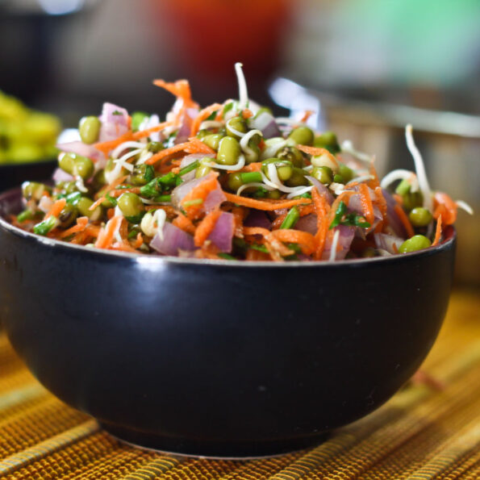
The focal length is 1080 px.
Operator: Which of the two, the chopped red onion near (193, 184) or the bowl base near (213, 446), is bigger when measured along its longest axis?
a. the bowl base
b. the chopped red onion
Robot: a.
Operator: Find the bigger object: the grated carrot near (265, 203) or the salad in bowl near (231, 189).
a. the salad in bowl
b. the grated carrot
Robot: a.
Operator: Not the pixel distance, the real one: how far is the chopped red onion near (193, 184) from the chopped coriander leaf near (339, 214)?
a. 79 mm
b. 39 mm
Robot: b.
